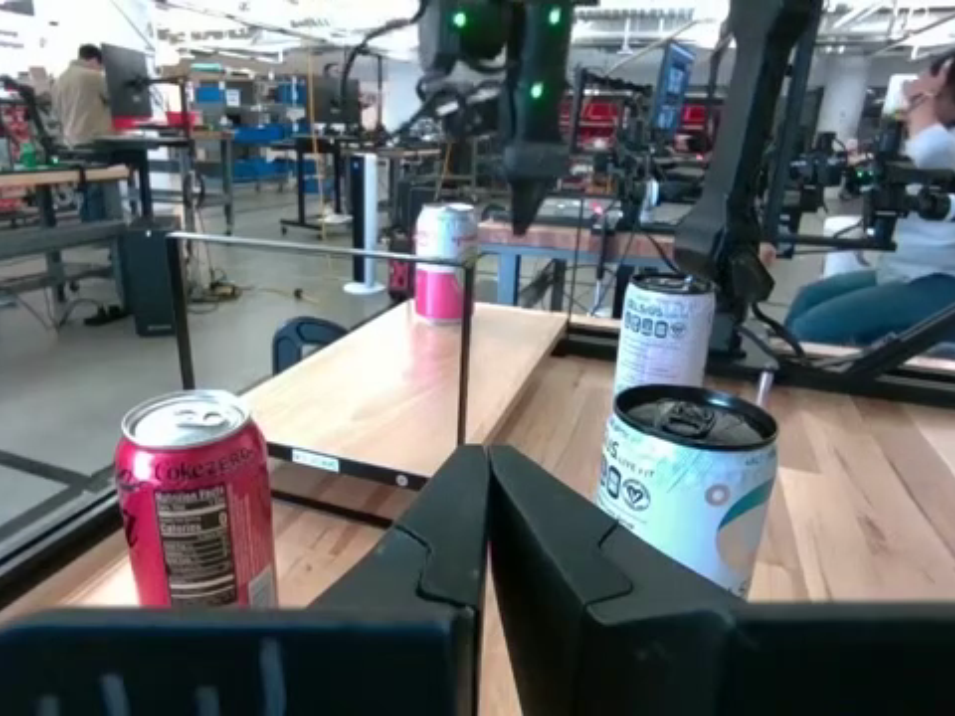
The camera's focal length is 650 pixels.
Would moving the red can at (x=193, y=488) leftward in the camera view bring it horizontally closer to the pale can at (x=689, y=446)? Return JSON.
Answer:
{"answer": "no"}
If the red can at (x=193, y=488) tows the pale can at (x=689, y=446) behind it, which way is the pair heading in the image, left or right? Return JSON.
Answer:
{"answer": "left"}
